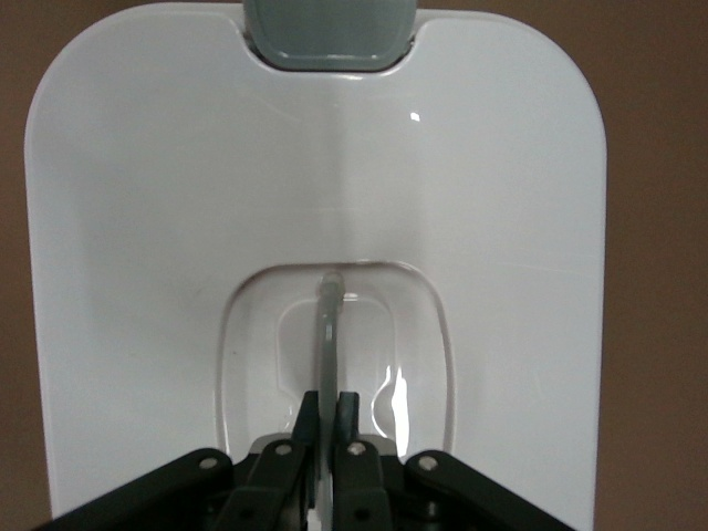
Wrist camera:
The z-distance from the camera to pixel <489, 447> is 20.9 cm.
The recessed top handle @ <329, 333> is at a depth of 18.1 cm.
The z-distance from the camera to pixel <501, 84> is 19.1 cm.
